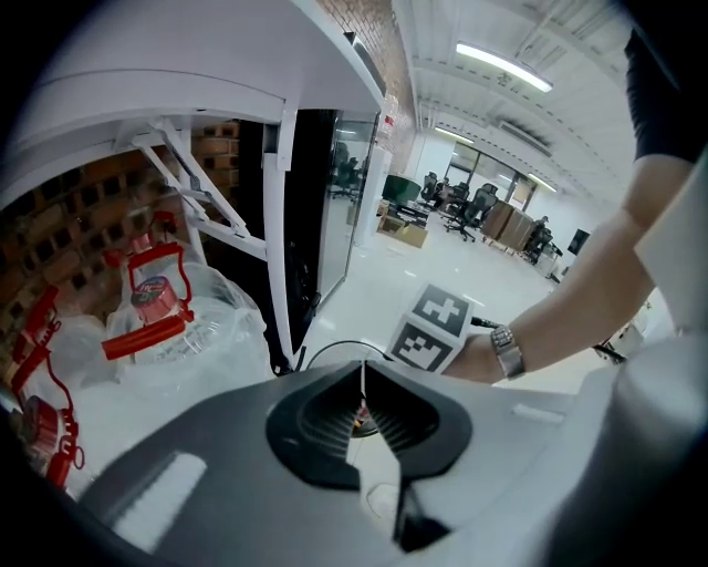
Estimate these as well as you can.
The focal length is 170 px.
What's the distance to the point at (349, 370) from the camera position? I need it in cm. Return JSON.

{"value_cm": 9.2}

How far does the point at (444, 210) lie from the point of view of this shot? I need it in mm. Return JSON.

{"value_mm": 3974}

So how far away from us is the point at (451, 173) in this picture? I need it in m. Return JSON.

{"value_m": 3.835}

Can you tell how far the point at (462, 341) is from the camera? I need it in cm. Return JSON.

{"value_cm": 13.1}

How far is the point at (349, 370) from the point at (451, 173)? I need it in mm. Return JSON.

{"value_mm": 5512}

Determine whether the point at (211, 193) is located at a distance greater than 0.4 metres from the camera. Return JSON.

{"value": false}

